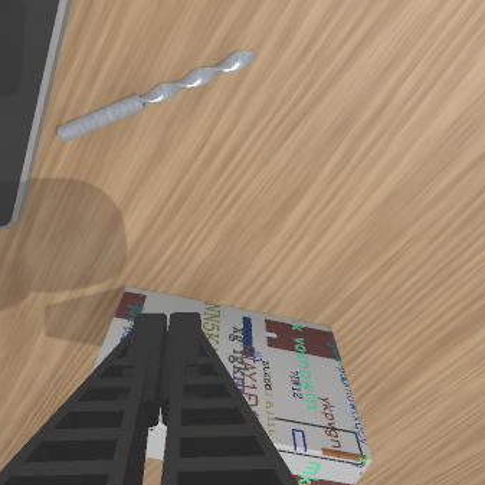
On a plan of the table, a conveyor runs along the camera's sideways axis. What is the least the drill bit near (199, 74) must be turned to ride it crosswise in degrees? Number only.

72

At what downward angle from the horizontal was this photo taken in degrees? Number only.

62

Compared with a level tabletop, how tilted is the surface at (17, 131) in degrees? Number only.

0

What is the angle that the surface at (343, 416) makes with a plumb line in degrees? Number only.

0

